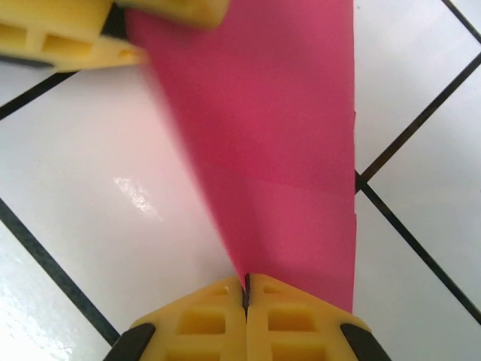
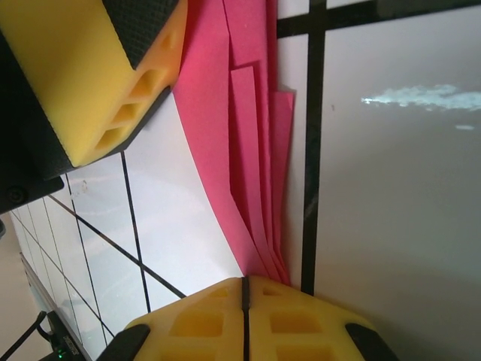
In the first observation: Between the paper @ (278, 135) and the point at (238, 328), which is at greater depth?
The paper @ (278, 135).
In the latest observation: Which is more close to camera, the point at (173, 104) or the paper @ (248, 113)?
The paper @ (248, 113).
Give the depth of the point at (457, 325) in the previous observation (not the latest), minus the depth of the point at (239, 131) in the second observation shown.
36 mm.
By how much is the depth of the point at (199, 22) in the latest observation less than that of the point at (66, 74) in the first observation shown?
26 mm.
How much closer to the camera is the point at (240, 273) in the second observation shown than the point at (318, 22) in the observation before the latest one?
24 mm.
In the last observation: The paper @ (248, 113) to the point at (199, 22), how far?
27 mm.
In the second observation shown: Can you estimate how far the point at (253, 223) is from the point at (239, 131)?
26 mm.
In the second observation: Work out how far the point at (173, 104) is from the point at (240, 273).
61 mm.
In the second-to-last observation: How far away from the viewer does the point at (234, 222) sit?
104 mm.
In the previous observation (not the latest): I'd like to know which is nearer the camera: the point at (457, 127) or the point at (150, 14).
The point at (150, 14).
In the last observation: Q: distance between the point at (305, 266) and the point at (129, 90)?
65 mm.
